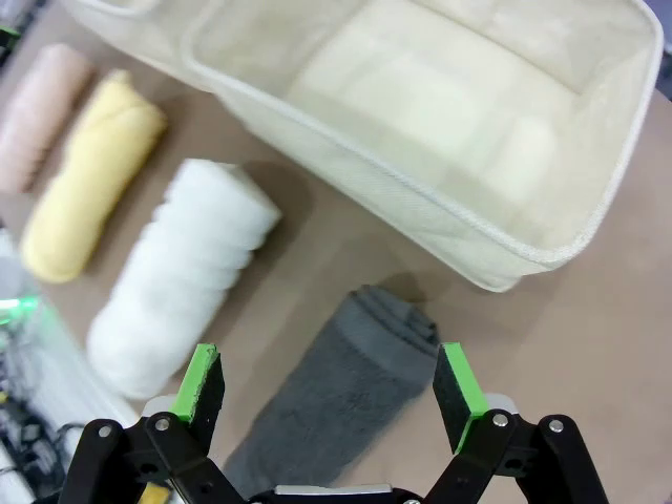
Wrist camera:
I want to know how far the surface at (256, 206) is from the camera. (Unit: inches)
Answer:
about 10.9 inches
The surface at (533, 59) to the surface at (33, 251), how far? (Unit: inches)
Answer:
about 20.5 inches
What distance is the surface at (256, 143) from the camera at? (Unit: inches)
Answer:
about 13.3 inches
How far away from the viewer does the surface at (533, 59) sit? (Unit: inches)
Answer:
about 10.9 inches
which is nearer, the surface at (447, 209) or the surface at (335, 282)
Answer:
the surface at (447, 209)
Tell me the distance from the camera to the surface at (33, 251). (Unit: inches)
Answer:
about 12.0 inches
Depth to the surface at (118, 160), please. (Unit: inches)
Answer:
about 12.4 inches
